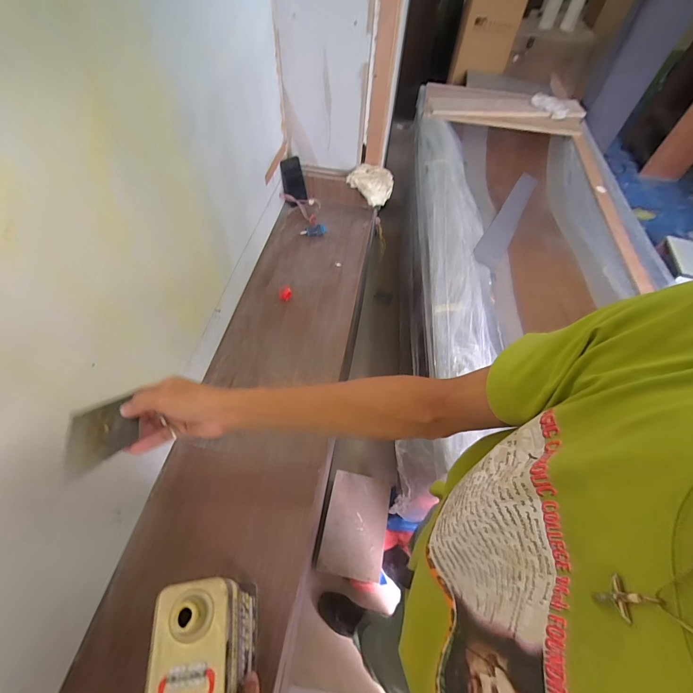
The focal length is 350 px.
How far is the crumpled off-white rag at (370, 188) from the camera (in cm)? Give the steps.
Edges: (356, 166), (389, 199)
True size ≈ 16.5 cm
Apparent size = √((389 − 356)² + (199 − 166)²) = 47 px
Distance from the camera = focal length × true size / apparent size = 350 × 16.5 / 47 = 122.9 cm
